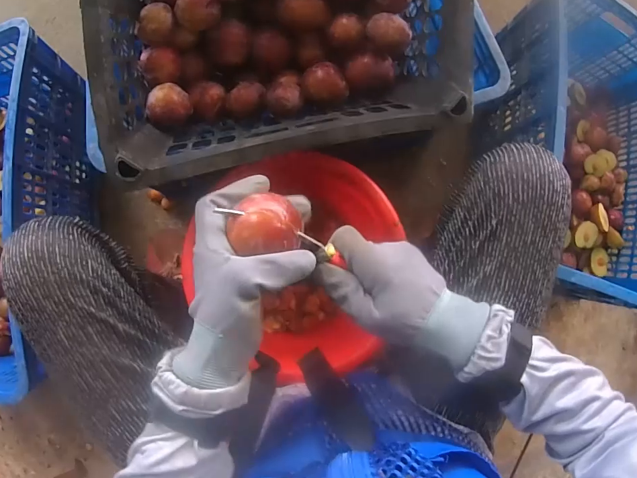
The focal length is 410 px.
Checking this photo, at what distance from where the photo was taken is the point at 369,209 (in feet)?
1.730

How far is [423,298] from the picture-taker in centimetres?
29.1

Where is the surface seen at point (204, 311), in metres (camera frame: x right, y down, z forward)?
(-0.074, 0.046, 0.257)

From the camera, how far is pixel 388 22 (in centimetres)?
42.0

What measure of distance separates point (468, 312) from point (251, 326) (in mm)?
163

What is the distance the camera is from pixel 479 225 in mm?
351

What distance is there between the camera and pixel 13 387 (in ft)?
1.341

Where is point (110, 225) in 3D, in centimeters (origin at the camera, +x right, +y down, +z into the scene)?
(-40.6, -3.5, 73.5)

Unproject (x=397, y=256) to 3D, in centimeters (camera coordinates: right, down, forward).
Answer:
(5.7, 1.2, 29.2)

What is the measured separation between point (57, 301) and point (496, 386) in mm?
400

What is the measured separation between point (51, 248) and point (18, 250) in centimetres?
3.1

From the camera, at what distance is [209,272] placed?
0.859 ft

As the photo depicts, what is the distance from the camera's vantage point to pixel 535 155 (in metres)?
0.330

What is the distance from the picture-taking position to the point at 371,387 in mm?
353

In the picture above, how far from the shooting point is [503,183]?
0.336 meters
